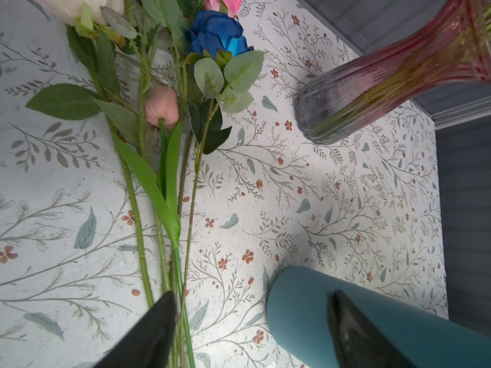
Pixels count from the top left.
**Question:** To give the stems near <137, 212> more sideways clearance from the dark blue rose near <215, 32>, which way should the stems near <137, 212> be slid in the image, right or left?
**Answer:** left

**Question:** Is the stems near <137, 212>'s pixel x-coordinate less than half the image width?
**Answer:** yes

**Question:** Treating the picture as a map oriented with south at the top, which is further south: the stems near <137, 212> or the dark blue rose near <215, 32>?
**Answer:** the dark blue rose

